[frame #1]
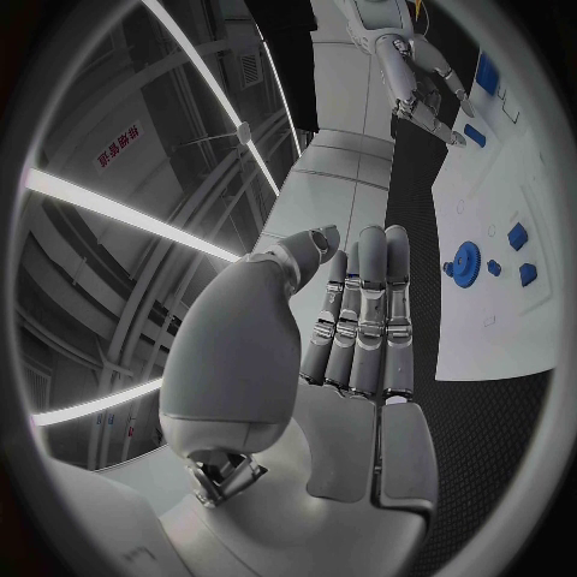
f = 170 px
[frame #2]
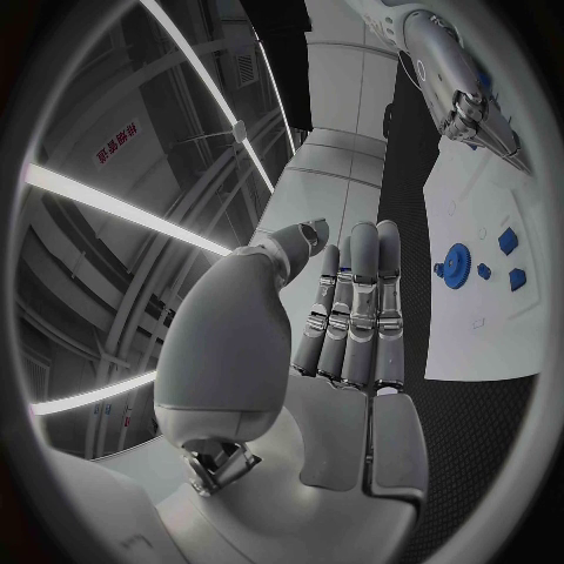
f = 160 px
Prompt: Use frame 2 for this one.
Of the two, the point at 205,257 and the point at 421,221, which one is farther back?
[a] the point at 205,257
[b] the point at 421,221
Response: [a] the point at 205,257

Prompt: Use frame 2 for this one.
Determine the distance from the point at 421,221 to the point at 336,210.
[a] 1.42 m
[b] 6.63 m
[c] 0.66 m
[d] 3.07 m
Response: [a] 1.42 m

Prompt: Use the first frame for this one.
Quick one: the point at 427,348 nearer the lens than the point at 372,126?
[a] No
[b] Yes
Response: [b] Yes

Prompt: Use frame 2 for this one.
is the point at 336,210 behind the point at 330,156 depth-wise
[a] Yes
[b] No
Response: [b] No

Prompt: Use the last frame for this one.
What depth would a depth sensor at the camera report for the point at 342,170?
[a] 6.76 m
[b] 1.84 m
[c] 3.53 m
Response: [b] 1.84 m

